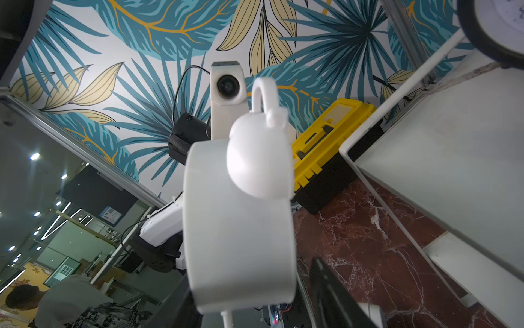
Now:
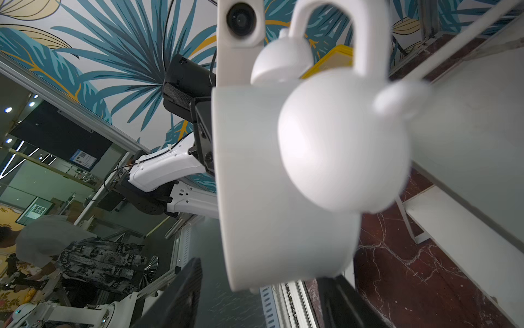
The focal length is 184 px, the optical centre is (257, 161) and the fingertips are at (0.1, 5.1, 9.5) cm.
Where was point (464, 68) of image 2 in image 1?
[428, 100]
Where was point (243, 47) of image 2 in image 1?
[230, 104]
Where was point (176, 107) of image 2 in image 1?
[178, 155]
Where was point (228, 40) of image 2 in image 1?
[218, 100]
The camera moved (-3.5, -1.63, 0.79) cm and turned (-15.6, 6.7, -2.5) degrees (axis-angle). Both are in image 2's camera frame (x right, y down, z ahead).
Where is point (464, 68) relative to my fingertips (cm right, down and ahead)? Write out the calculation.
Match in image 1: (428, 100)
Lens distortion: small
With the camera's turn undone = (428, 100) rotated by (15.6, -6.7, 2.5) degrees = (413, 55)
Parallax in x = 413 - 464 = -51 px
Pixels from centre = 413 - 257 = 156 px
Depth = (focal length * move right - pixels from centre * move ahead) / parallax = (184 * (-3.5) - 156 * 0.79) / (-51) = (-644 - 123.24) / (-51) = -767.24 / (-51) = 15.0 cm
Right of the camera ≈ 17.0 cm
Down from the camera ≈ -7.1 cm
From the fingertips = (right, down, depth) - fingertips = (17.0, -7.1, 15.0) - (0.1, 5.1, 9.5) = (16.9, -12.2, 5.5) cm
Would the fingertips close on that exact spot? no
